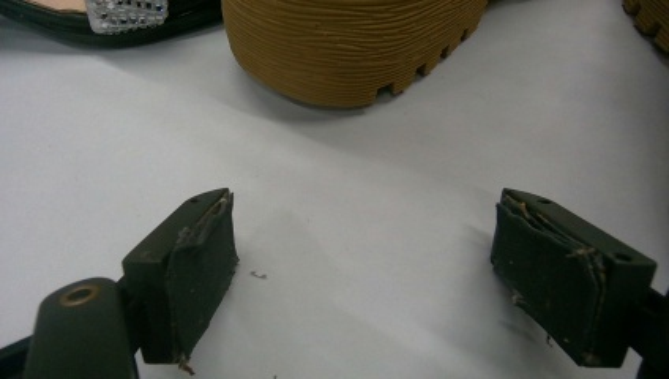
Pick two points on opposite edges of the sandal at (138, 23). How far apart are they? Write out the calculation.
Physical size ≈ 9.0 cm
Edges: (22, 23), (215, 23)
Size in pixels = 215 − 22 = 193 px
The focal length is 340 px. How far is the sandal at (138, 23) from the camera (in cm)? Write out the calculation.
Distance = focal length × physical size / size in pixels = 340 × 9.0 / 193 = 15.9 cm
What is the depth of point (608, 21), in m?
0.172
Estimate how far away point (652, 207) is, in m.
0.114
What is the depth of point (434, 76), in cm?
15.0
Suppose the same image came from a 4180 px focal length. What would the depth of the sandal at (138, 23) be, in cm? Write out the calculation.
Distance = focal length × physical size / size in pixels = 4180 × 9.0 / 193 = 194.9 cm
